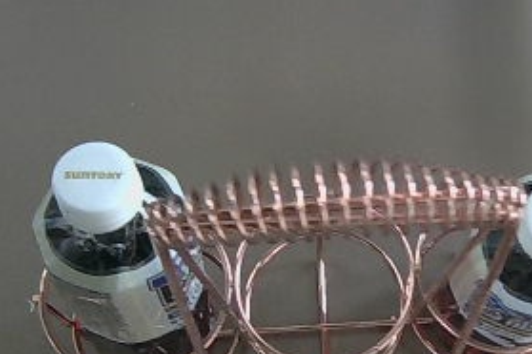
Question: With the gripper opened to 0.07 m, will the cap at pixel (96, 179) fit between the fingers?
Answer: Yes.

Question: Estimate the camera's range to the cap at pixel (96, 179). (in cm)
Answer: I'd estimate 32.0 cm.

